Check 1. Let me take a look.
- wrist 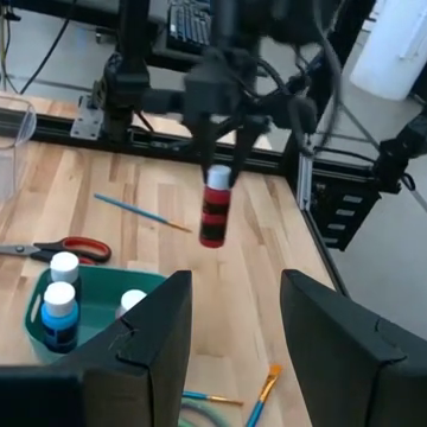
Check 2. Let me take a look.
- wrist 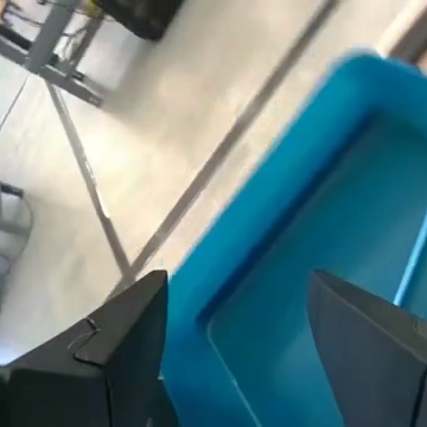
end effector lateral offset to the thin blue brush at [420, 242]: right by 4.9 inches
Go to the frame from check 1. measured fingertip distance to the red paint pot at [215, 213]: 13.8 inches
